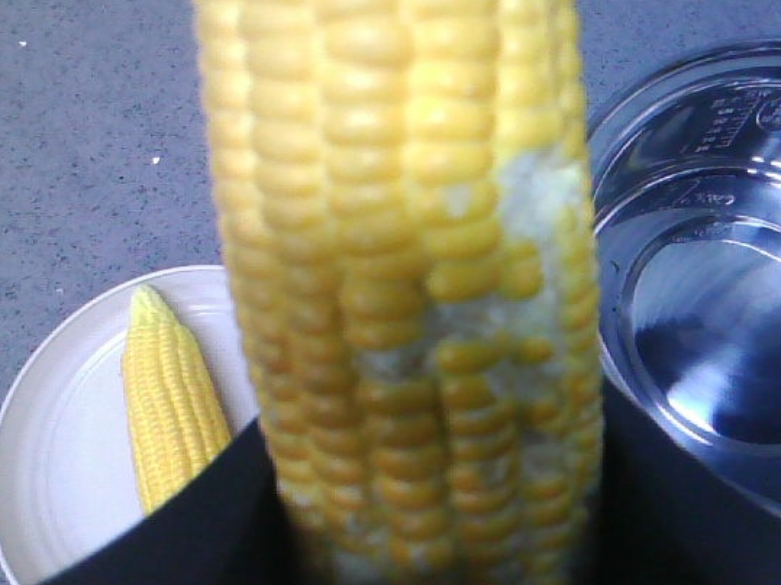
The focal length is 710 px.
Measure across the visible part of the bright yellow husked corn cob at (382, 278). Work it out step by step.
Actual span ≈ 4.3 cm
Edges: (233, 290), (592, 263)
Span in the image = √((592 − 233)² + (290 − 263)²) = 360 px
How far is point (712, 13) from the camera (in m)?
0.525
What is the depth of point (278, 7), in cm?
7.2
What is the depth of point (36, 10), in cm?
51.5
